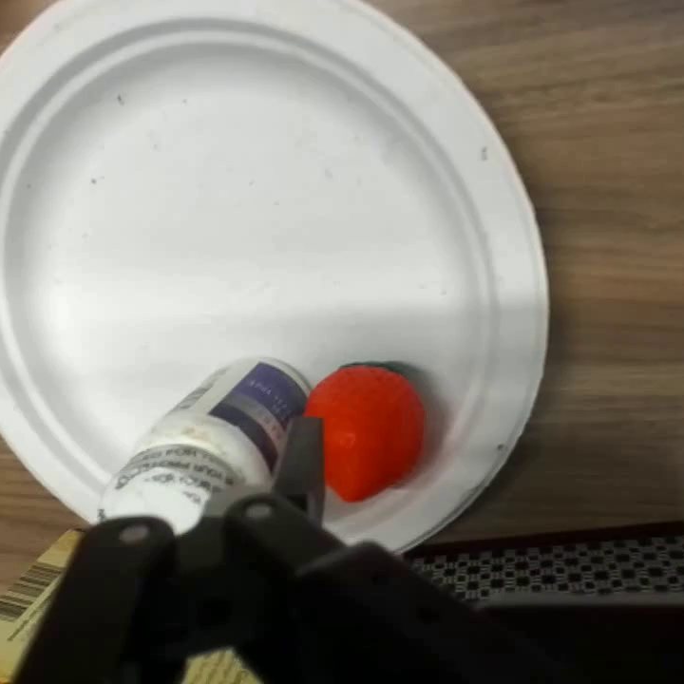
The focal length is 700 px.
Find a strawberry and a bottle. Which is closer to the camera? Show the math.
Strawberry: at (370, 432), depth ≈ 21.6 cm
Bottle: at (199, 446), depth ≈ 19.3 cm
Depths: 19.3 < 21.6
Closer to the camera: bottle
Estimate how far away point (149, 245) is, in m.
0.256
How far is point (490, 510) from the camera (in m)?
0.269
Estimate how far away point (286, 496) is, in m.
0.124
